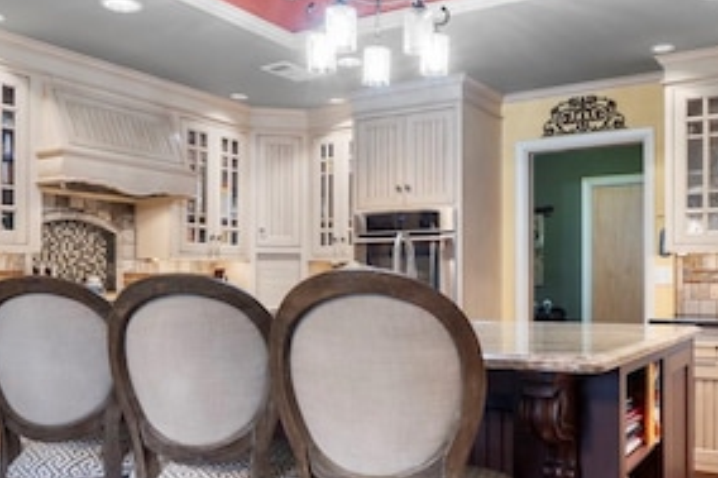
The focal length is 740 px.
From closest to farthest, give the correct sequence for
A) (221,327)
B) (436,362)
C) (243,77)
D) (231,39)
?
1. (436,362)
2. (221,327)
3. (231,39)
4. (243,77)

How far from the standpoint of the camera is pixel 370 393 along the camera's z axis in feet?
5.06

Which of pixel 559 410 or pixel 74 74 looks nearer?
pixel 559 410

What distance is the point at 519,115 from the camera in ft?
17.5

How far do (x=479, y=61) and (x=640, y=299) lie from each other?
3.32 m

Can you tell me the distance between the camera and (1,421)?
85.7 inches

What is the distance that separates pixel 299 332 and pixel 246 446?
17.7 inches

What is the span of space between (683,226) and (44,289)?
356 cm

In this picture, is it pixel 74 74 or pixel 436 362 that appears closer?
pixel 436 362

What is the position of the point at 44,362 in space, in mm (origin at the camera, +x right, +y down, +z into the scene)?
(-861, 347, 2113)

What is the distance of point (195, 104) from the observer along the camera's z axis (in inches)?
210

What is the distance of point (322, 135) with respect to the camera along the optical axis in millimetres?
5855

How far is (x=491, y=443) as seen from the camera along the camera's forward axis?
81.8 inches

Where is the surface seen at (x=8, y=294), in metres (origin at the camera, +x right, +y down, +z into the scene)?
(-0.93, 0.15, 2.08)

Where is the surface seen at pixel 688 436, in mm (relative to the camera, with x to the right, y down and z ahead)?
(1271, 759, 2741)

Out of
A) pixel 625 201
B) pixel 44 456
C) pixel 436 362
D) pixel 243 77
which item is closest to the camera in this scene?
pixel 436 362

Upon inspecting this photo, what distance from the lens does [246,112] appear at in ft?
19.0

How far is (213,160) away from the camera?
5490 millimetres

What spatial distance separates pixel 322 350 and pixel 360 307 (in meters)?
0.13

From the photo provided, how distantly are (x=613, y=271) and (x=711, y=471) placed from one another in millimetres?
3143

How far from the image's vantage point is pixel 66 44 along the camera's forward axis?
14.3 feet

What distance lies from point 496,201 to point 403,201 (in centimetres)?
73
